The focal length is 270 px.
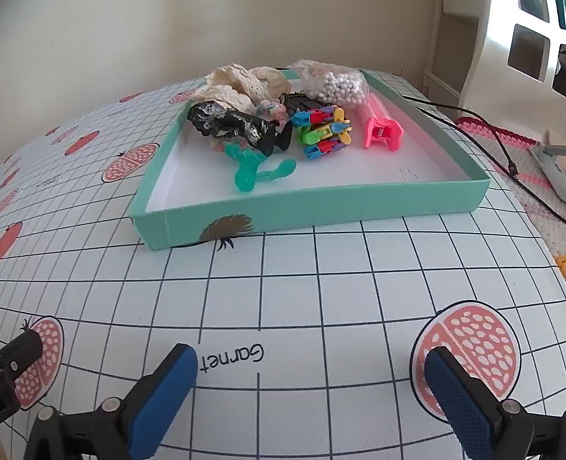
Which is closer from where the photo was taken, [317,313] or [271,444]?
[271,444]

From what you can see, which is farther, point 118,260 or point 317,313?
point 118,260

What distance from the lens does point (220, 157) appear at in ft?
0.741

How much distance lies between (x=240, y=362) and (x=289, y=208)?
0.083 metres

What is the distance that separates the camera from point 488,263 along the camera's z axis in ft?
0.441

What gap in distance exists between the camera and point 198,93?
24.7 cm

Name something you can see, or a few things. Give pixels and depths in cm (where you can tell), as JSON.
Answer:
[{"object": "shallow teal box", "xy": [304, 215], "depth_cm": 15.3}, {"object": "teal clip", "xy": [255, 170], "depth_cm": 18.8}, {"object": "stand", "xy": [558, 176]}, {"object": "black cable", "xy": [513, 168]}, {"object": "white shelf", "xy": [548, 30]}, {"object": "pink clip", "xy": [381, 130], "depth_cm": 21.8}]

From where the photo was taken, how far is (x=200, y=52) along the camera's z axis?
0.505 meters

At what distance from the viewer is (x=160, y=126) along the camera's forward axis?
0.313 m

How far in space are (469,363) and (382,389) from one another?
47mm

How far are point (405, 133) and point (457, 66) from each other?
44.0 centimetres

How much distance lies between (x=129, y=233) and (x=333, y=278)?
14.4 centimetres

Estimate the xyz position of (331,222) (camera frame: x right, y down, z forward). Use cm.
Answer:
(2.8, -0.4, 15.9)

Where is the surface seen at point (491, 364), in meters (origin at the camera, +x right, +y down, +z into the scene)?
(0.101, 0.063, 0.092)

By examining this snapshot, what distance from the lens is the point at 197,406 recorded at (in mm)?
95

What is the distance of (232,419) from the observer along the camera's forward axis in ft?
0.298

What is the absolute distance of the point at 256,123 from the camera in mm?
205
